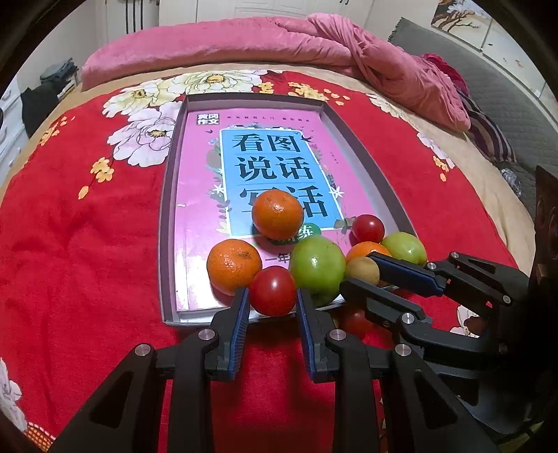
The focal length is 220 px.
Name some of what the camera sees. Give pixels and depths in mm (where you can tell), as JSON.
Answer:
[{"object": "green fruit", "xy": [317, 266], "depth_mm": 139}, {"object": "red tomato", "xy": [273, 291], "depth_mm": 111}, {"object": "pink quilt", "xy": [243, 38]}, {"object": "grey tray", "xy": [167, 194], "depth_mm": 165}]

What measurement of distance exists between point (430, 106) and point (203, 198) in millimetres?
794

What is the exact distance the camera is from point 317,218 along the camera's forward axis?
0.679ft

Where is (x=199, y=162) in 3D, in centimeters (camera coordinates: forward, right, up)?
(21.8, -8.4, 8.5)

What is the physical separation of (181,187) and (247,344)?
15.6cm

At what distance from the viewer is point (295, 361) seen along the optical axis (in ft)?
0.468

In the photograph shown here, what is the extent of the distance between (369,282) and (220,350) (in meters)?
0.097

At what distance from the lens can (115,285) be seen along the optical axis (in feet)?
0.454

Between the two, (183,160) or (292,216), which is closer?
(292,216)

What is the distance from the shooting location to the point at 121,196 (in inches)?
6.97

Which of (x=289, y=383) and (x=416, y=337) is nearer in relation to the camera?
(x=416, y=337)

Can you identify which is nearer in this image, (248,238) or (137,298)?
(137,298)

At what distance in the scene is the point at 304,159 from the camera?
0.819 ft

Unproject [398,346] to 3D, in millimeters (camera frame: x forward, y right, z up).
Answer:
(67, 49, -43)

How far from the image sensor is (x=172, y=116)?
262 mm

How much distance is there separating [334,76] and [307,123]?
425mm

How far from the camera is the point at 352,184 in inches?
9.68

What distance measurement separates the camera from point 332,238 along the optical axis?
19.8 cm
